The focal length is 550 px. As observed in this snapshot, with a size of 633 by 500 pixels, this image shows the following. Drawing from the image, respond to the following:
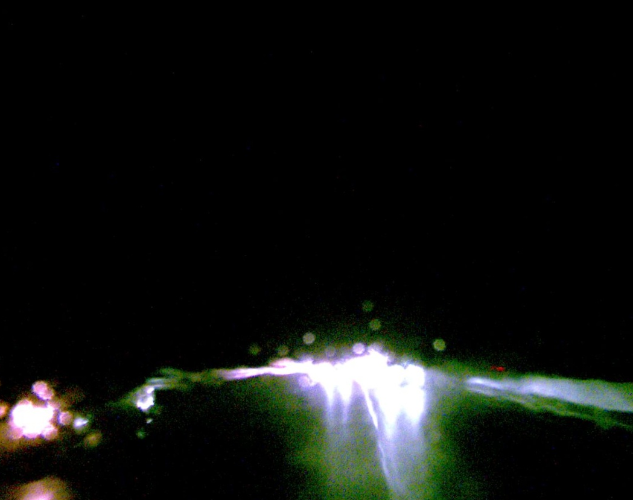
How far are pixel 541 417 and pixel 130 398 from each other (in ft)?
32.4

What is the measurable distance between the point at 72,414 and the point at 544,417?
35.1 feet

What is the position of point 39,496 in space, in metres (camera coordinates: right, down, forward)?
(-3.84, 3.35, 7.25)

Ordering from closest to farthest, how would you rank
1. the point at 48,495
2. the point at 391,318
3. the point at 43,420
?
the point at 391,318, the point at 48,495, the point at 43,420

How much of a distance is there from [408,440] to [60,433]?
20.4ft

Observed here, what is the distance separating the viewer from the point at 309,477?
742 centimetres

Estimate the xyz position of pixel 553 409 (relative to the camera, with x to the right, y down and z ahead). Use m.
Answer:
(6.57, 4.31, 14.41)

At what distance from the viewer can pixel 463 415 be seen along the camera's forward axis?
1437 cm

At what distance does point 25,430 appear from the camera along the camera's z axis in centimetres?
825

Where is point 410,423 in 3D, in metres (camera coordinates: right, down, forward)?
(2.30, 4.18, 12.87)

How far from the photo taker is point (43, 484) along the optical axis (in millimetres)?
7881

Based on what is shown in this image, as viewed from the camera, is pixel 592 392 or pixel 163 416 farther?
pixel 163 416

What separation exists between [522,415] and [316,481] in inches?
343

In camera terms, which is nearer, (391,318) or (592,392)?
(391,318)

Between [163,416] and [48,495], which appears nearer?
[48,495]

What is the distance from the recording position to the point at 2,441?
8.09 m

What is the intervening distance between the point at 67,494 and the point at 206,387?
29879mm

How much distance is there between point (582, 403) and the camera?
501 inches

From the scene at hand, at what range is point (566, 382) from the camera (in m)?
14.2

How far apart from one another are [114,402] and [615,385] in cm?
1112

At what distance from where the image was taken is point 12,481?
26.0ft

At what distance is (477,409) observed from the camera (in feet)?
52.1

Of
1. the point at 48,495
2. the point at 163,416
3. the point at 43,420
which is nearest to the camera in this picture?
the point at 48,495
